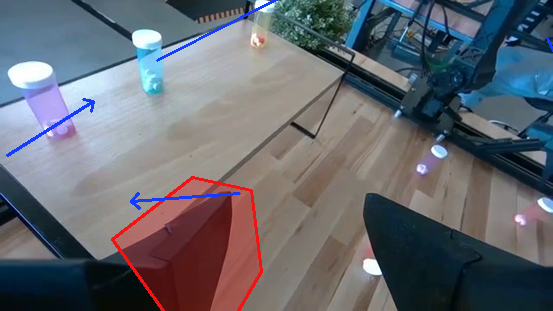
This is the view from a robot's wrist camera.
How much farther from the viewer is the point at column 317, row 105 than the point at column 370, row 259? 21.2cm behind.
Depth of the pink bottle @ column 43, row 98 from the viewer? Looks like 21.7cm.
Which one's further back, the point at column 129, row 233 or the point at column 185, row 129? The more distant is the point at column 185, row 129.
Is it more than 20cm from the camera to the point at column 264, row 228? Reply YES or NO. YES
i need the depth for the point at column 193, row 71 35.1cm.
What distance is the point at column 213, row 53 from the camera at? That's 38.7cm.
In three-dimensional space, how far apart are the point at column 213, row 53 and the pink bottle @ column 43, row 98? They're about 21.9cm apart.
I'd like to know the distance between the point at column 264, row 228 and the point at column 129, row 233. Straight line: 21.4cm.
